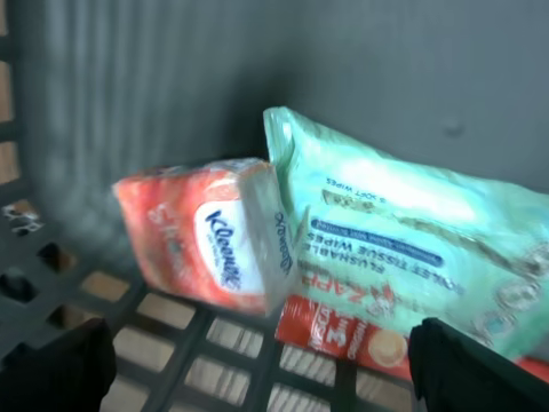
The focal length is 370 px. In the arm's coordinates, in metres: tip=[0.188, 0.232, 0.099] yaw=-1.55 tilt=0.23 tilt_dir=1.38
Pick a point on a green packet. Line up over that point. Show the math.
Green packet: pixel (469, 251)
Spot straight below the gripper: (294, 241)
Gap right in the picture: about 0.062 m
Gap up in the picture: about 0.003 m
Picture right, in the arm's axes = (cos(yaw), sin(yaw)) = (cos(-1.55), sin(-1.55)) = (0.021, -1.000)
Picture up, in the arm's axes = (-sin(yaw), cos(yaw)) = (1.000, 0.021)
Move = gap right * picture right + gap up * picture up = 0.062 * (0.021, -1.000) + 0.003 * (1.000, 0.021) = (0.004, -0.062) m
Goal = tip + move = (0.188, 0.232) + (0.004, -0.062) = (0.192, 0.170) m
Distance to move = sqrt(0.004^2 + (-0.062)^2) = 0.062 m
Lined up before the move (within 0.02 m)? 0.062 >= 0.02, so no
